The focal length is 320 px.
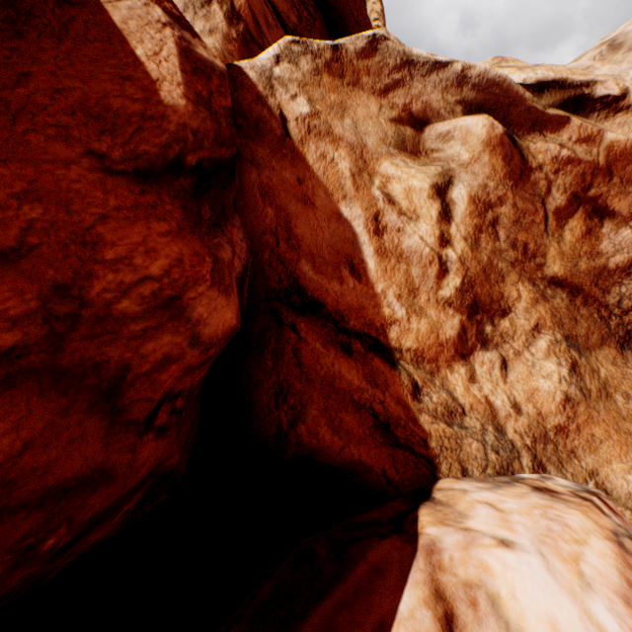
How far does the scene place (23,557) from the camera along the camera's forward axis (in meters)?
2.52

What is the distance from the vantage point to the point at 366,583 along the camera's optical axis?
348 cm

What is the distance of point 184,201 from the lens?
125 inches

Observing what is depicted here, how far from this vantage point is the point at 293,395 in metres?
5.16

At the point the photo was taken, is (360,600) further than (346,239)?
No

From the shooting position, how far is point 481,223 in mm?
6383

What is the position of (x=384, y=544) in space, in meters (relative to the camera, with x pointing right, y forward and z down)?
(0.84, 3.89, 2.81)

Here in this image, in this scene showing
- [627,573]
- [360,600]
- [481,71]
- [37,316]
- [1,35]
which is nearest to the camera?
[37,316]

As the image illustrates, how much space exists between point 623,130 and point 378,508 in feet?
28.8

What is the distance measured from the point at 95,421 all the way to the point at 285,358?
9.70ft

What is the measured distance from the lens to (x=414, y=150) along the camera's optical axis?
680 centimetres

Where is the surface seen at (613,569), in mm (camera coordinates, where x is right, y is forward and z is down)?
(3737, 3967, 3180)

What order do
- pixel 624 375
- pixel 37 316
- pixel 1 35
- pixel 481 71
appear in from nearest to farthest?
pixel 37 316 < pixel 1 35 < pixel 481 71 < pixel 624 375

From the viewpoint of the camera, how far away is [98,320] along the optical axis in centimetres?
237

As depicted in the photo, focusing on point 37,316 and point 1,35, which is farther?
point 1,35

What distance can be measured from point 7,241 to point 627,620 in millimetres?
6603

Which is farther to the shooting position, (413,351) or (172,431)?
(413,351)

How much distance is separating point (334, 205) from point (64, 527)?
576 centimetres

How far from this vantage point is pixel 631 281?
7.00 meters

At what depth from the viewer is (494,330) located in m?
6.50

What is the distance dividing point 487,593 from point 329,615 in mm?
1648

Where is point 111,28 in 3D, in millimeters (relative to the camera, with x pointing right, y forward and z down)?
(-1845, 2846, -2592)

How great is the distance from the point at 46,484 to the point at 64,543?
0.81 meters
